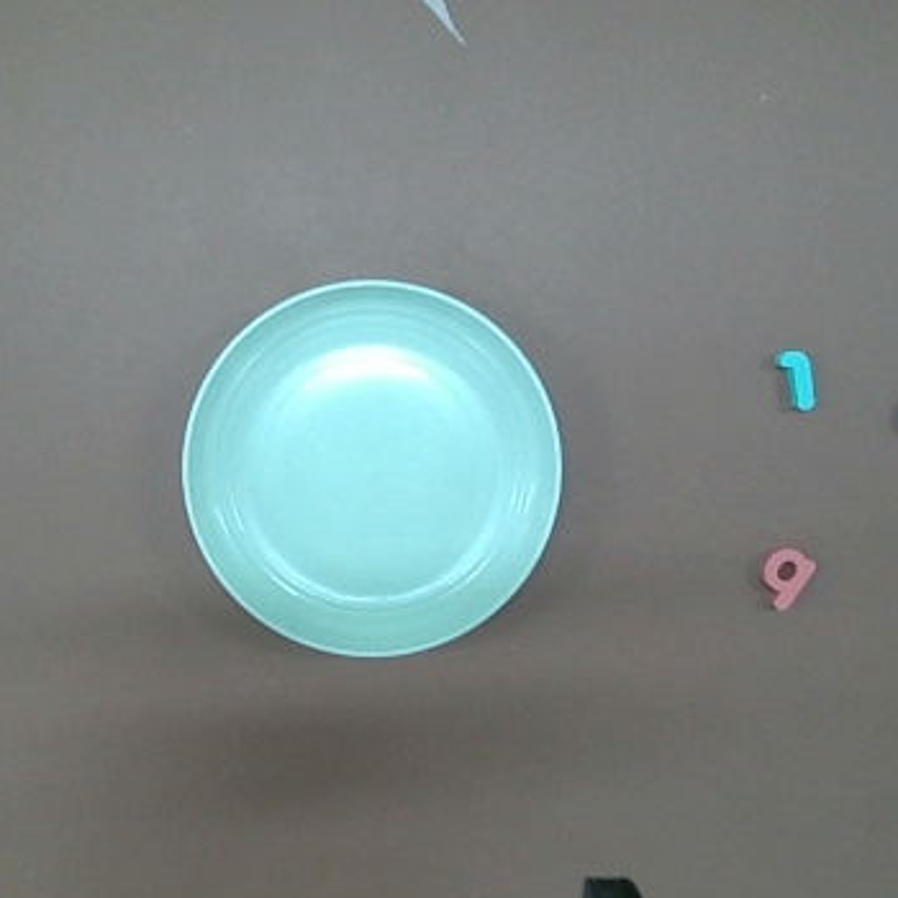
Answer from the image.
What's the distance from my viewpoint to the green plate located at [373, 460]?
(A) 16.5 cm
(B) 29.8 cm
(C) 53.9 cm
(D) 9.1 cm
(C) 53.9 cm

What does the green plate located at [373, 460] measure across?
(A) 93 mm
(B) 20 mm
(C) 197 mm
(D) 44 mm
(C) 197 mm

